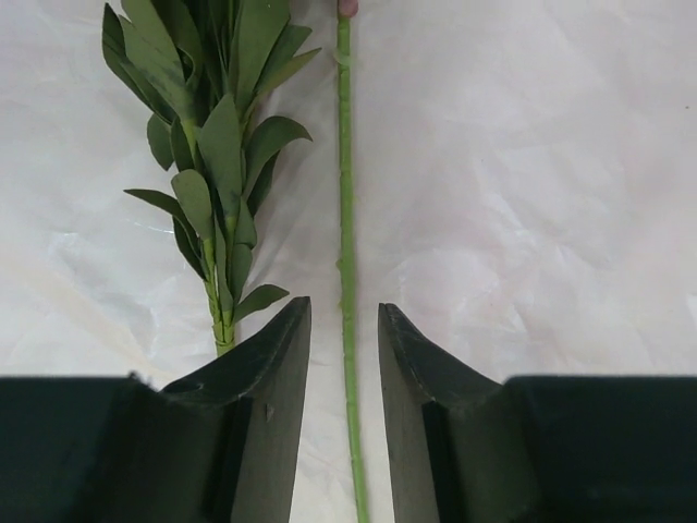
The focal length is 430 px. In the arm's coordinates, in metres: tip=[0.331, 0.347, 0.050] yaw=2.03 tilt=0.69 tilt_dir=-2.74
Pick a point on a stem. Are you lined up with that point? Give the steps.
Stem: pixel (346, 262)
Where the gripper would land if it went straight down: (340, 291)
Gap right in the picture ≈ 0.003 m
Gap up in the picture ≈ 0.013 m
Picture right, in the arm's axes = (cos(yaw), sin(yaw)) = (cos(2.03), sin(2.03)) = (-0.443, 0.896)
Picture up, in the arm's axes = (-sin(yaw), cos(yaw)) = (-0.896, -0.443)
Move = gap right * picture right + gap up * picture up = 0.003 * (-0.443, 0.896) + 0.013 * (-0.896, -0.443) = (-0.013, -0.003) m
New position = tip + move = (0.331, 0.347) + (-0.013, -0.003) = (0.318, 0.344) m
Distance to move = sqrt((-0.013)^2 + (-0.003)^2) = 0.013 m
Lined up (within 0.02 m)? 0.013 < 0.02, so yes
